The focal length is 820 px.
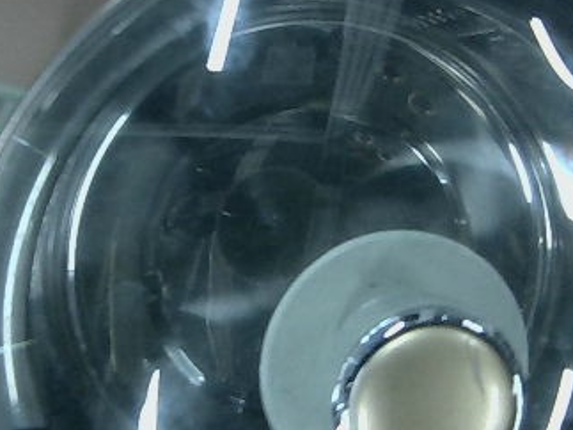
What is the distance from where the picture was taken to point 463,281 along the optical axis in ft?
0.702

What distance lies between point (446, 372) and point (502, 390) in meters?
0.014

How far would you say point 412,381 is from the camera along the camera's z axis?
0.190 metres

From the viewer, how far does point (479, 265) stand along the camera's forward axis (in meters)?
0.217

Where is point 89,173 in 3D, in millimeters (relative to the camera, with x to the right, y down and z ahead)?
(-61, -13, 253)

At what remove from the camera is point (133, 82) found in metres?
0.246

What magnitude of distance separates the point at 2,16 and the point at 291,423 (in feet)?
0.740

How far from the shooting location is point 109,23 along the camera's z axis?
0.226 meters

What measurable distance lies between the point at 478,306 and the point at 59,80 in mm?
129

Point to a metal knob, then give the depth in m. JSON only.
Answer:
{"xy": [430, 404], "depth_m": 0.191}

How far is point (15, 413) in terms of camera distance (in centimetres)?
24.1

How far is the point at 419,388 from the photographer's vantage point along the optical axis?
190 mm

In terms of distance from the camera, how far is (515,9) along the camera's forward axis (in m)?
0.254

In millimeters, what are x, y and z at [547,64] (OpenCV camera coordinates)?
(83, -48, 262)
